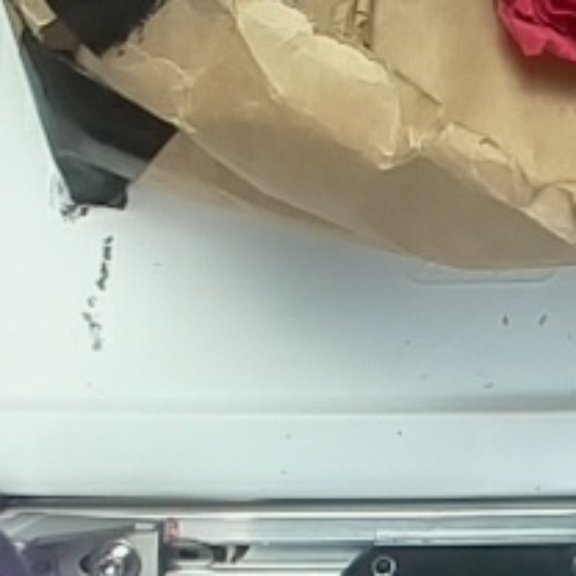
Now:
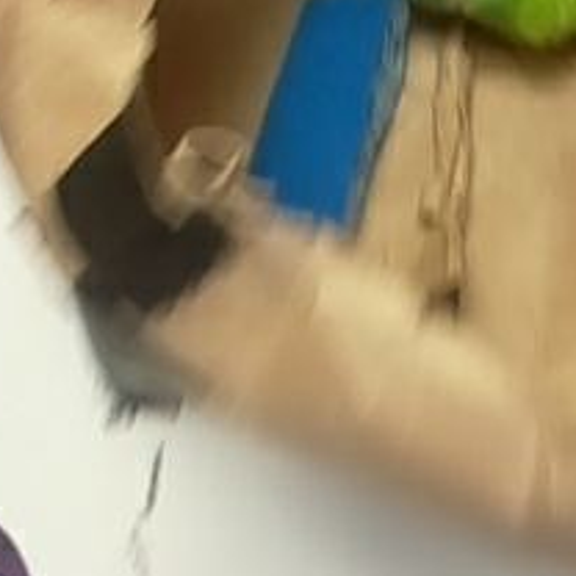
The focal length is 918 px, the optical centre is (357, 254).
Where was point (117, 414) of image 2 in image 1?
[72, 208]
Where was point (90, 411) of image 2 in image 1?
[49, 202]
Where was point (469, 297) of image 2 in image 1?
hidden
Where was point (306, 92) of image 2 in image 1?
out of view
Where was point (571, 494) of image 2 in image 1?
[423, 152]
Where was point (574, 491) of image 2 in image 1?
[425, 150]
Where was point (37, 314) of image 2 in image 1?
out of view
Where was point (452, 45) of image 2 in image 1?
out of view
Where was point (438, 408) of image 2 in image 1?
[327, 98]
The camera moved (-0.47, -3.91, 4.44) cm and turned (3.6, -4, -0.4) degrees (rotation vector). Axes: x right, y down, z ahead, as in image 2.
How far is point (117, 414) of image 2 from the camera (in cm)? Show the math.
In image 1: (72, 208)
Lens distortion: small
Corrected for the turn = (72, 208) rotated by (-3.6, 4, 0.4) degrees = (141, 264)
Shift in y = 264 − 414 = -150 px
Pixels from centre = 264 − 254 = 10 px
Depth = (focal length × move down − pixels from centre × move ahead) ÷ shift = (918 × (-3.91) − 10 × 4.44) ÷ (-150) = (-3589.38 − 44.4) ÷ (-150) = -3633.78 ÷ (-150) = 24.2 cm
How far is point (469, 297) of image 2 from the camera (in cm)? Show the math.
In image 1: hidden, so can't triangulate
Estimated depth ≈ 24.2 cm
